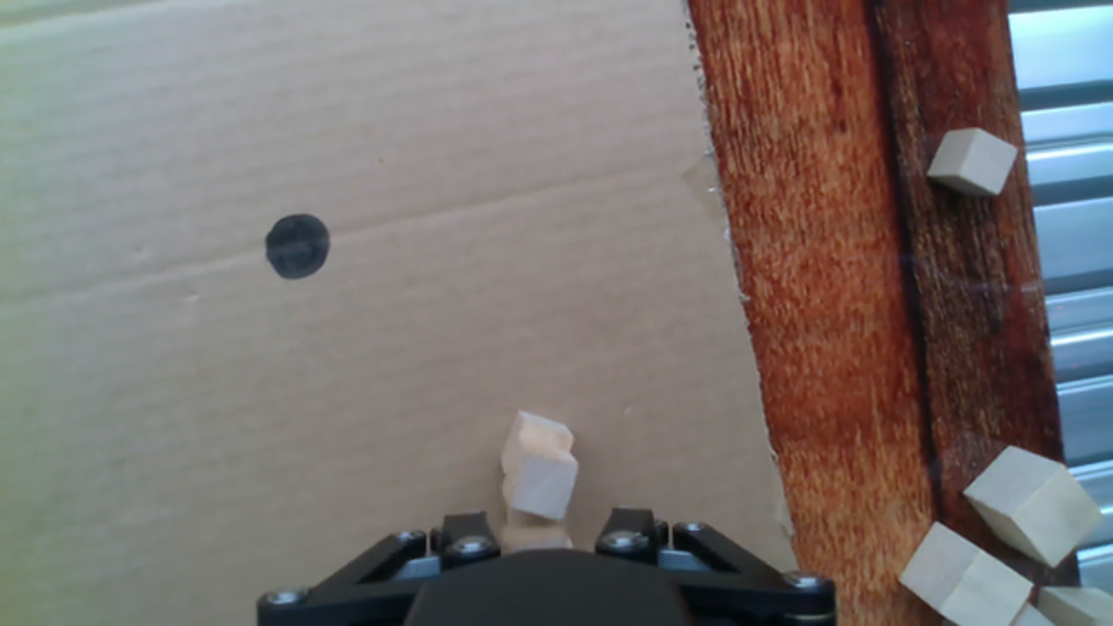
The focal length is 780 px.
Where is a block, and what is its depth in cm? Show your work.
Pixel: (1026, 494)
Endpoints: (1001, 538), (1068, 470)
Apparent span = sqrt((1068 - 1001)**2 + (538 - 470)**2) = 95 px
Physical span ~ 3.9 cm
Distance = focal length * physical span / apparent span = 780 * 3.9 / 95 = 32.0 cm
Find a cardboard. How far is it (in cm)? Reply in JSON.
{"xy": [256, 419], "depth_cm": 27.8}
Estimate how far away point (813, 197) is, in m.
0.31
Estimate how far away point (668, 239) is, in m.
0.30
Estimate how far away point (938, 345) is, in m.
0.33
